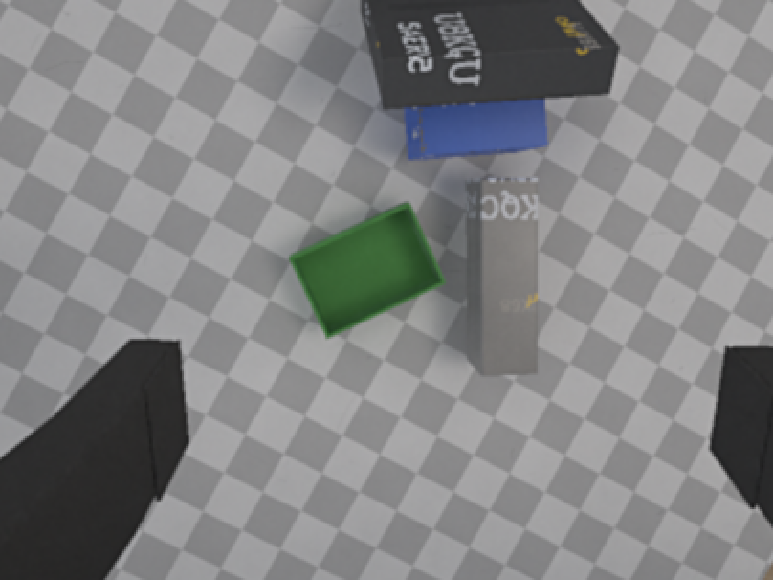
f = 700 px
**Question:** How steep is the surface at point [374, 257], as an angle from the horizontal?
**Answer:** Approx. 0°.

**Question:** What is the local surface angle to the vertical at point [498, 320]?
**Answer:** Approx. 90°.

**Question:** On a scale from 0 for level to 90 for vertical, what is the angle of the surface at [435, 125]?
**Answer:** Approx. 0°.

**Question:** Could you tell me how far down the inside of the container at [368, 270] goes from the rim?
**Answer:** Approx. 2.1 cm.

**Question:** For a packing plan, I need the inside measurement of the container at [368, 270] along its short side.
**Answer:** Approx. 4.0 cm.

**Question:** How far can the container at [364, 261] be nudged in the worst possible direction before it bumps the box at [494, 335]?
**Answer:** Approx. 1.5 cm.

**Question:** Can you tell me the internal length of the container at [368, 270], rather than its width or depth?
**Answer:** Approx. 6.1 cm.

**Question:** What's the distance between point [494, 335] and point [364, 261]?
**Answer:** Approx. 7.6 cm.

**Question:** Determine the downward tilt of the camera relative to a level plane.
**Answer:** Approx. 81°.

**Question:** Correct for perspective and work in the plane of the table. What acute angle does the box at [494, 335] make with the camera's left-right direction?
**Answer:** Approx. 89°.

